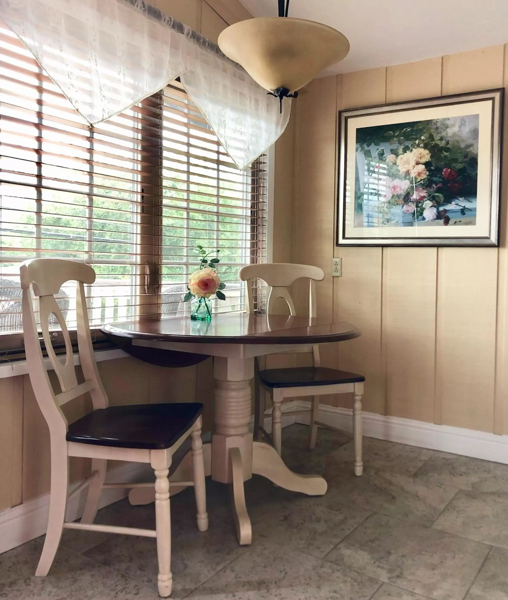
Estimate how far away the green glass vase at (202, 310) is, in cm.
235.7
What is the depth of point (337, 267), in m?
3.260
